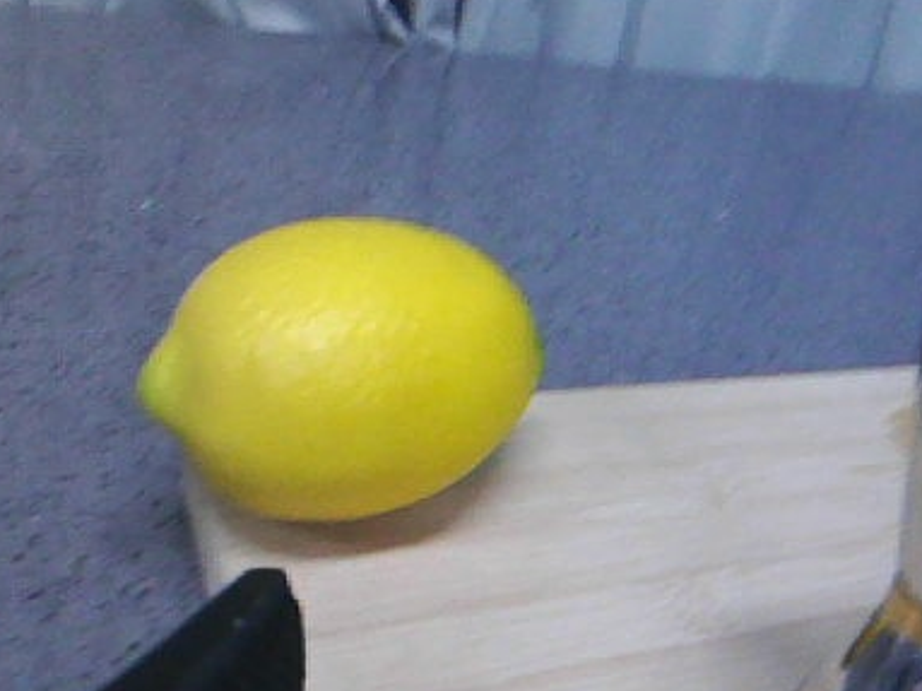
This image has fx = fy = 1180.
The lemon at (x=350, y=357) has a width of 7.8 centimeters.
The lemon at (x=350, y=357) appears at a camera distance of 24.4 centimeters.
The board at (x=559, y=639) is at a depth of 26.3 centimeters.
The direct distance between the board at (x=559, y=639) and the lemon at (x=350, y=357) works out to 7.8 centimeters.
